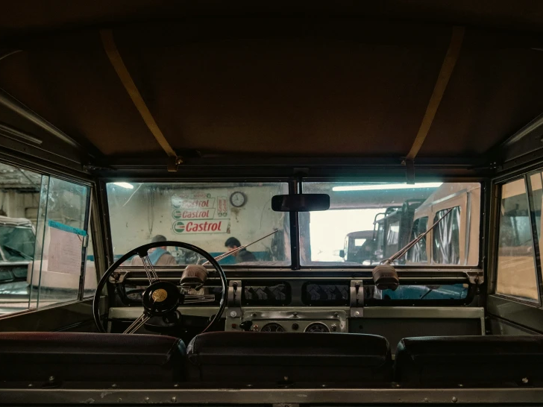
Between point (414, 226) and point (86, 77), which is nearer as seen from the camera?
point (86, 77)

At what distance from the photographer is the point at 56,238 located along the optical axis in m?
3.11

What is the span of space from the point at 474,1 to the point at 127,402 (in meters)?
1.92

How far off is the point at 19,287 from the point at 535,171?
3446 mm

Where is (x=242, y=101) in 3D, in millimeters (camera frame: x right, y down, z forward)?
(-160, -566, 2501)

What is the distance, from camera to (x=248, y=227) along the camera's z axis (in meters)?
3.53

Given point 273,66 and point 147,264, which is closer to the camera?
point 273,66

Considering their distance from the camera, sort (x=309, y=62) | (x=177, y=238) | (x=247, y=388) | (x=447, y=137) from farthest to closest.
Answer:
(x=177, y=238) → (x=447, y=137) → (x=309, y=62) → (x=247, y=388)

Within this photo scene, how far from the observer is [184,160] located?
10.8ft

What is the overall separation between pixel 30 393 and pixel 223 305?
1239 mm

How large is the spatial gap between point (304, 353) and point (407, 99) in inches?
59.4

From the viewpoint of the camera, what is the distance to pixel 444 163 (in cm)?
329

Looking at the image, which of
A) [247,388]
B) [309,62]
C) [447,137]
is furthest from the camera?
[447,137]

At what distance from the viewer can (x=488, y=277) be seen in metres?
3.43

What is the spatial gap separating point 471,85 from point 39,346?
231 centimetres

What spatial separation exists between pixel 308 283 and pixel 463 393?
197 cm

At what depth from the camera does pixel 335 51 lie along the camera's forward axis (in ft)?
6.73

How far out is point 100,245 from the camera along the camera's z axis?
359cm

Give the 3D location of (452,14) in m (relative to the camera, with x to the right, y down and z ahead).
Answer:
(0.72, -0.75, 1.79)

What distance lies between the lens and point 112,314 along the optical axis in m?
3.53

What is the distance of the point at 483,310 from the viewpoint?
339cm

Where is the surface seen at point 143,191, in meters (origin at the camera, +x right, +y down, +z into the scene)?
(-1.02, -0.10, 3.58)

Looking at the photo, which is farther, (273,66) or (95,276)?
(95,276)
